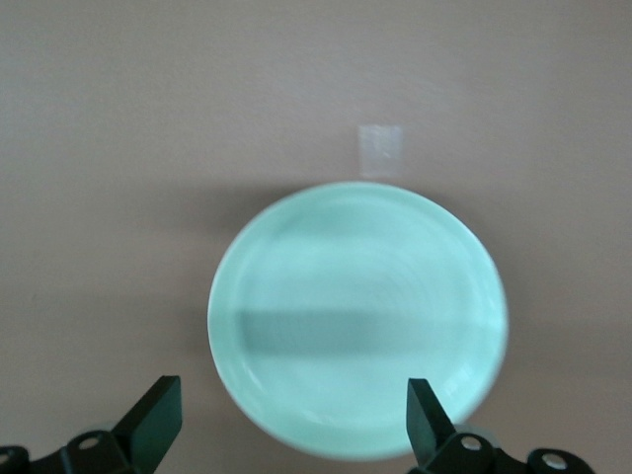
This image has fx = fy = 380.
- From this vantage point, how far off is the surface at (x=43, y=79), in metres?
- 0.234 m
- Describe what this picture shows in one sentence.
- A round, pale turquoise plate sits on a plain beige-grey surface, with a small piece of clear tape-like material beside it and two black gripper fingers at the bottom edge.
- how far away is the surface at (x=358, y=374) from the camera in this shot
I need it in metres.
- 0.267 m
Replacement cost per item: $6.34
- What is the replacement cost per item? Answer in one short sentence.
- The replacement cost is $6.34 per item.
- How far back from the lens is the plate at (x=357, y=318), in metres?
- 0.259 m
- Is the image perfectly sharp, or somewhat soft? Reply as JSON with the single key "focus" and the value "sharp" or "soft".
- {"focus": "soft"}
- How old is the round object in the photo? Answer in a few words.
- Can't tell from the photo.
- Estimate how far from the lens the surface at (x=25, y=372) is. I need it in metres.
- 0.280 m
